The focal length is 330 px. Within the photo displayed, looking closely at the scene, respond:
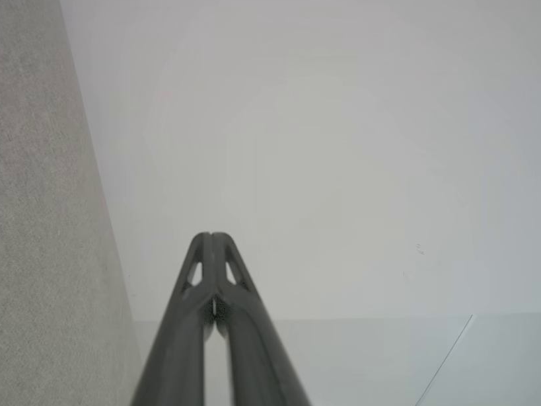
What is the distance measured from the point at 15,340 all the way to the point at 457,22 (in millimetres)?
577

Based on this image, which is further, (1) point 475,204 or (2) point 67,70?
(1) point 475,204

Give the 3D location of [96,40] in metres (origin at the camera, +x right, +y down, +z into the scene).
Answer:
(-0.247, -0.235, 0.423)

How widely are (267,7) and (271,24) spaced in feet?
0.070

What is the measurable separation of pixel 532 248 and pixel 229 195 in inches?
22.40

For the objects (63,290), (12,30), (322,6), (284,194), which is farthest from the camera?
(284,194)

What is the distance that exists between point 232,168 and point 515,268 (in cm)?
58.0

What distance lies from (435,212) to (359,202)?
13.3 cm

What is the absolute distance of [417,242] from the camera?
2.143 ft

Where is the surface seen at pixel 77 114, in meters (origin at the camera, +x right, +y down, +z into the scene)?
(-0.196, -0.091, 0.302)

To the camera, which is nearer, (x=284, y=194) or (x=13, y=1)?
(x=13, y=1)

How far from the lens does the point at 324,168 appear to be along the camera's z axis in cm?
55.8

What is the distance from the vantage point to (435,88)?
48.6 cm

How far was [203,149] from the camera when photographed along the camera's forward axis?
0.522 metres

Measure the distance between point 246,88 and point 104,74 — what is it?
216mm

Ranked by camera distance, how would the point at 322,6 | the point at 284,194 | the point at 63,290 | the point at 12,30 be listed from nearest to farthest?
the point at 12,30 → the point at 63,290 → the point at 322,6 → the point at 284,194

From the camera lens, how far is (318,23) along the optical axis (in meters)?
0.434

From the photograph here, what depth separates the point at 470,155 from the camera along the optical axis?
546 mm

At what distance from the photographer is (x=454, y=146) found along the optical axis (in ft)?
1.762

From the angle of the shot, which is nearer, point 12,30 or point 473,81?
point 12,30

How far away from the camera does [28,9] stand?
0.694 ft

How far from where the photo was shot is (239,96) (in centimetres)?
47.9

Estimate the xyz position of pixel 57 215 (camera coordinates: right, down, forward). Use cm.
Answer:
(-18.2, 1.1, 25.3)
